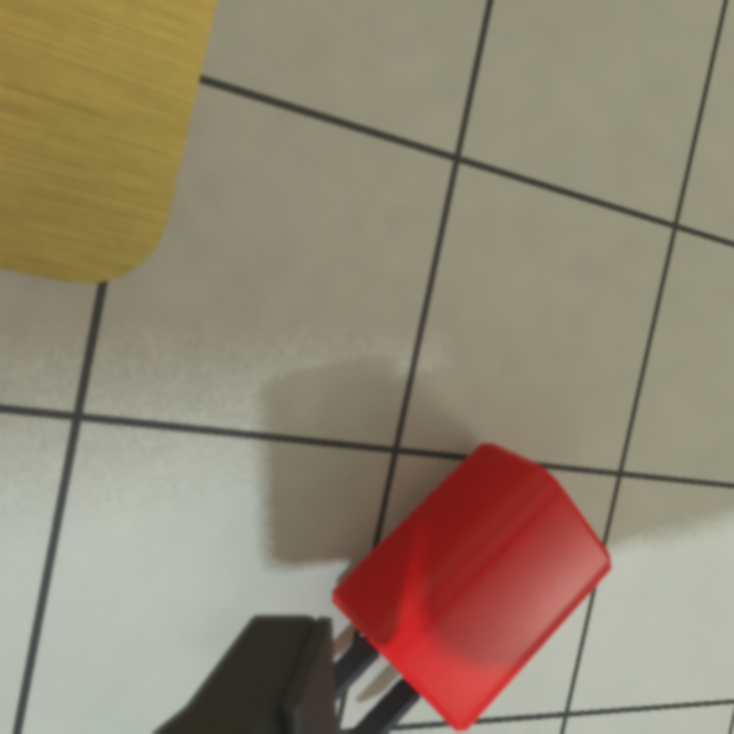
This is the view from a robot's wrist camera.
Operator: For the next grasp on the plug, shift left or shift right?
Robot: left
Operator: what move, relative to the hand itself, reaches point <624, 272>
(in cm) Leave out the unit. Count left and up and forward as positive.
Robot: [-1.4, +4.4, +8.4]
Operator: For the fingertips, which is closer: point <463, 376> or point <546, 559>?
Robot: point <546, 559>
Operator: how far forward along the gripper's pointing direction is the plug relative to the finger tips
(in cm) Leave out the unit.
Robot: 3.3
